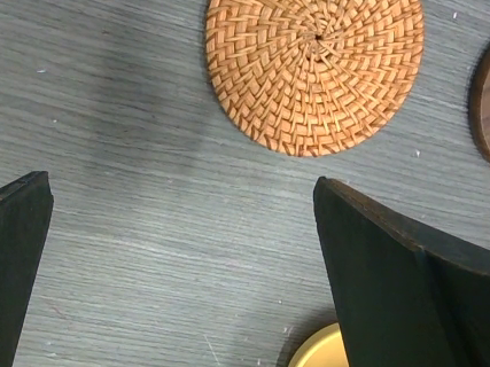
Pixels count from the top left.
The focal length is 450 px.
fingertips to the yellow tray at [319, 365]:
5.8 inches
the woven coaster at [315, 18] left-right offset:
right: 2.3 inches
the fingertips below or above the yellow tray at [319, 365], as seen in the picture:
above
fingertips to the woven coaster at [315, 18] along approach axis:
3.4 inches
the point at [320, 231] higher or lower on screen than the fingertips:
lower
